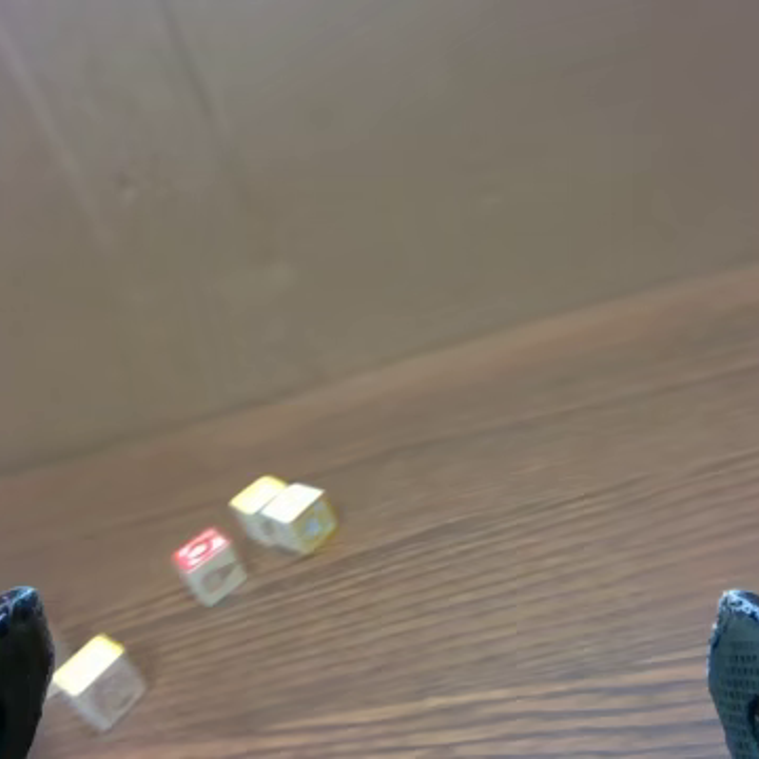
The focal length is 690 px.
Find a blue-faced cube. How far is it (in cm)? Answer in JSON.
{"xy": [300, 513], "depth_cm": 42.0}
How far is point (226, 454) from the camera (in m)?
0.600
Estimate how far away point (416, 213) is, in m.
0.588
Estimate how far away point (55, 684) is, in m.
0.357
